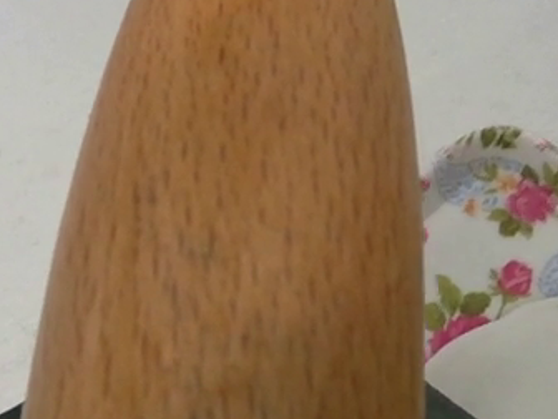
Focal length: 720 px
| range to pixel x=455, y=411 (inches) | 3.3 |
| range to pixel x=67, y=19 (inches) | 13.3 |
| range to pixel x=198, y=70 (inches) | 2.7 |
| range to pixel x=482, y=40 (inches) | 11.9 |
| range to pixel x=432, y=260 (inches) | 10.3 |
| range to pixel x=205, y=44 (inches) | 2.8 |
